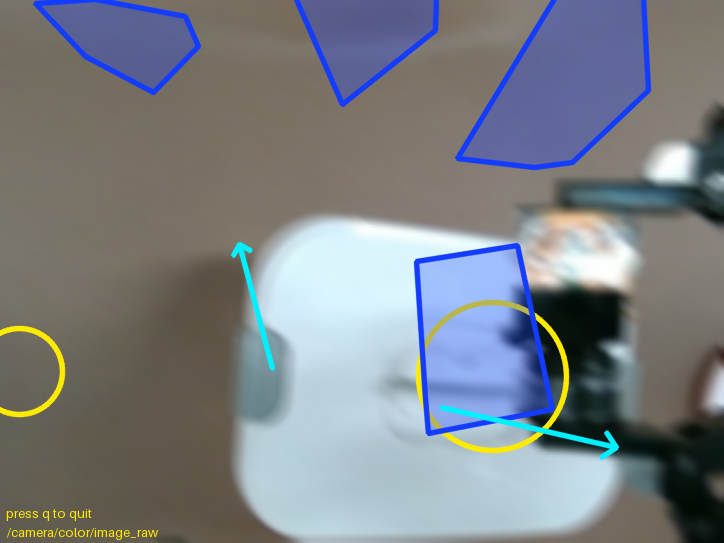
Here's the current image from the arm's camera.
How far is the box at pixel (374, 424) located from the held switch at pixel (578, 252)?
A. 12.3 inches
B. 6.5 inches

A

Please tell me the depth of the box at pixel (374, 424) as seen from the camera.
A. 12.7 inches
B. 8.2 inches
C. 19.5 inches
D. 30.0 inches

C

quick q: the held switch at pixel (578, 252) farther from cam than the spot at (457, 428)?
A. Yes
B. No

B

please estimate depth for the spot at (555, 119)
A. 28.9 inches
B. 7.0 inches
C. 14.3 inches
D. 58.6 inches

A

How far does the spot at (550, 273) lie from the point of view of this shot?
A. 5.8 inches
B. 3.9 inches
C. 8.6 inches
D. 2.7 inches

C

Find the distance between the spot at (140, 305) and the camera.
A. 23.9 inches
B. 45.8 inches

A

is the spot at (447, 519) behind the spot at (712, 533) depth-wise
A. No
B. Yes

B

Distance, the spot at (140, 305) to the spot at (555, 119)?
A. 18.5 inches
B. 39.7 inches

A

